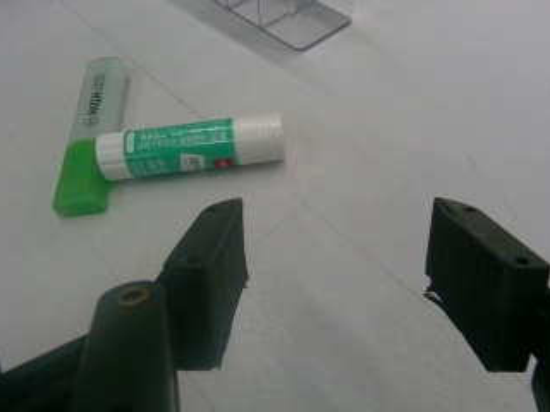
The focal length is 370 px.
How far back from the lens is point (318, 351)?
15.5 cm
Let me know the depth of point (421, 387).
14.3 cm
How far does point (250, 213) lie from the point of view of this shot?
19.5 cm
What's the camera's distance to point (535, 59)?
24.3 cm
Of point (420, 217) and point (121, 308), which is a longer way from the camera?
point (420, 217)
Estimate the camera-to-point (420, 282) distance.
16.6 cm
